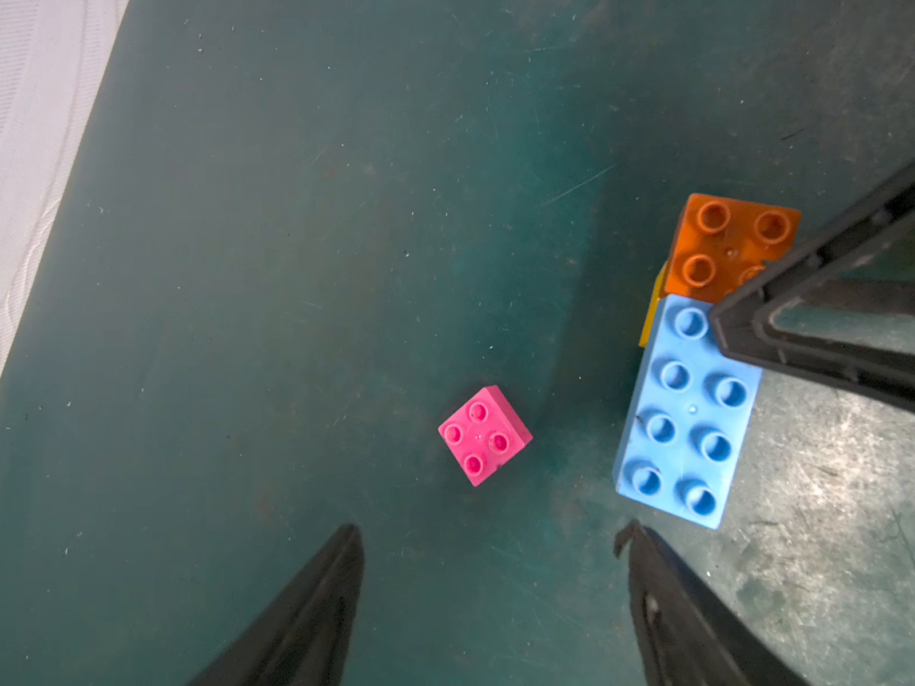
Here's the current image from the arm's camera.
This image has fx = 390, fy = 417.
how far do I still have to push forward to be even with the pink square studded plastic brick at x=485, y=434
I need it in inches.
The pink square studded plastic brick at x=485, y=434 is 3.0 in ahead.
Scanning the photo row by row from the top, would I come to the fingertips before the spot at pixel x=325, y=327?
No.
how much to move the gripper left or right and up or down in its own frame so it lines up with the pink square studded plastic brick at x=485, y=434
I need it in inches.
Aligning the claw with the pink square studded plastic brick at x=485, y=434 in the gripper's own frame takes 0.2 in left and 1.2 in down.
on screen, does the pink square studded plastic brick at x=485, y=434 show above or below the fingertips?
The pink square studded plastic brick at x=485, y=434 appears above the fingertips in the camera image.
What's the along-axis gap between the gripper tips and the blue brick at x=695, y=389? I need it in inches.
It's 1.4 in.
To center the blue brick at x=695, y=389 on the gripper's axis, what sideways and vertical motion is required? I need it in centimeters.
To center the blue brick at x=695, y=389 on the tool axis, the gripper moves 6.1 cm right and 2.1 cm up.
